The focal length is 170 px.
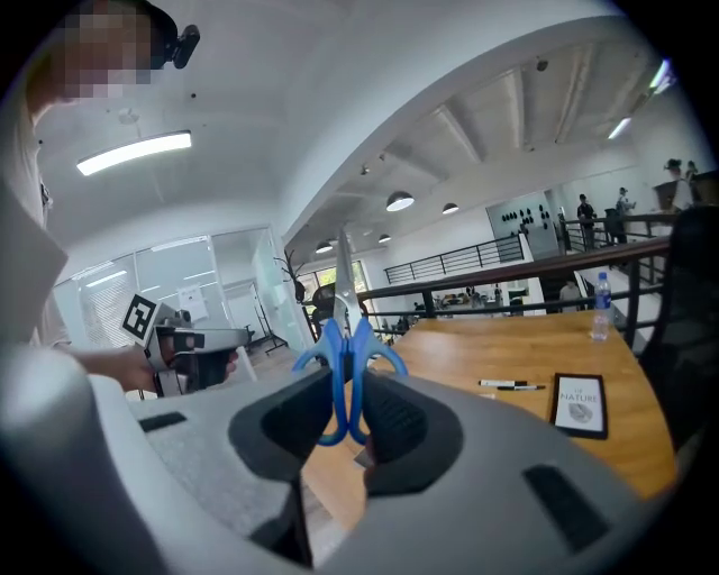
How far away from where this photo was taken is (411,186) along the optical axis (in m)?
5.147

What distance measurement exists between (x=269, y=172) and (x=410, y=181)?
424.1 cm

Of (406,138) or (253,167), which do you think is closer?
(253,167)

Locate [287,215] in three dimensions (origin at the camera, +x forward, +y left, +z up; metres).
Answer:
(2.395, 0.980, 1.095)

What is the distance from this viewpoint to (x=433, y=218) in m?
5.957

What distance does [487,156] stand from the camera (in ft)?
12.666

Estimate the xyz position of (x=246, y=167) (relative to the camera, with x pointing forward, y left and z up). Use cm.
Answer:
(230.3, 181.0, 205.9)

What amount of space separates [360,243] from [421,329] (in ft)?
18.961

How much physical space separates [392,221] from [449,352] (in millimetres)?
6911

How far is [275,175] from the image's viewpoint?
8.012 feet

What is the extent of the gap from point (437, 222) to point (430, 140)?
11.313 ft

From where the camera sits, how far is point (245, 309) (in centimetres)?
440.7

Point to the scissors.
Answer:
[343,358]

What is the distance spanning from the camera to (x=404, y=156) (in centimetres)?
356.9

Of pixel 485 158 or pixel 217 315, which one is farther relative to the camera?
pixel 485 158

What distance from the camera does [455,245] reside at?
5.836m

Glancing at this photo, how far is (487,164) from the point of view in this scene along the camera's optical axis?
398.2cm

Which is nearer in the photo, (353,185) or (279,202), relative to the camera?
(279,202)
